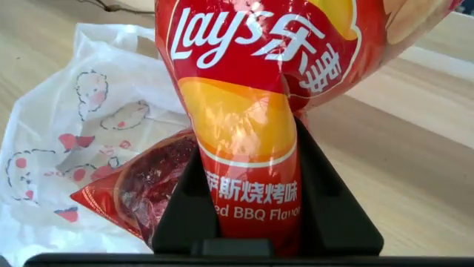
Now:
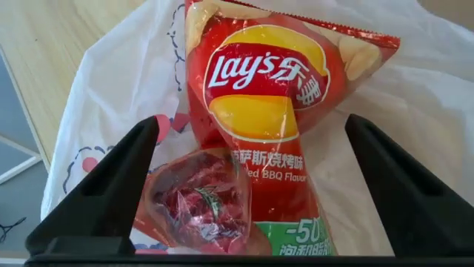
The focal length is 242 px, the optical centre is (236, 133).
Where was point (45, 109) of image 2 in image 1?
out of view
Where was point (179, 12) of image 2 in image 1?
[80, 71]
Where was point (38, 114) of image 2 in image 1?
out of view
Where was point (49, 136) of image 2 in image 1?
out of view
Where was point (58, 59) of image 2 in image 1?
out of view
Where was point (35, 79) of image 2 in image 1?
out of view
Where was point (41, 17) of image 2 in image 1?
out of view
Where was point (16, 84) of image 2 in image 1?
out of view
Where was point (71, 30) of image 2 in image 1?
out of view
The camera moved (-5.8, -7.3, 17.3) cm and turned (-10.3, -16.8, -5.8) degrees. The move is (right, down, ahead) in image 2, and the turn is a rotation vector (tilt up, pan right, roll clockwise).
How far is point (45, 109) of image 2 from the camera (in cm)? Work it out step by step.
In image 1: out of view, so can't triangulate
Estimated depth ~ 27.9 cm
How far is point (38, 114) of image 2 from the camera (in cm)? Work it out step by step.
In image 1: out of view, so can't triangulate
Estimated depth ~ 27.7 cm
